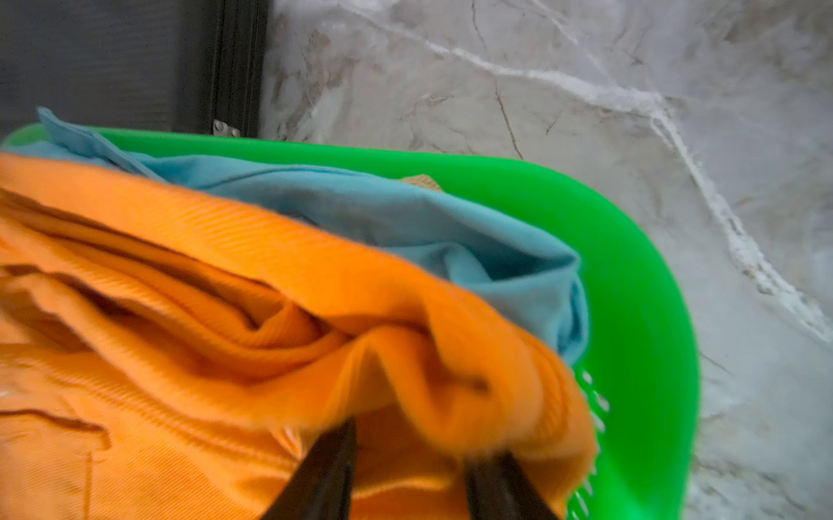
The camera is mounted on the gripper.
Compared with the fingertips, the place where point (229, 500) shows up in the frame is lower.
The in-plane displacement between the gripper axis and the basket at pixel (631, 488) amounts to 7.1 centimetres to the right and 1.6 centimetres down.
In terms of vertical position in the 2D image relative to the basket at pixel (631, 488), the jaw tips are further up.
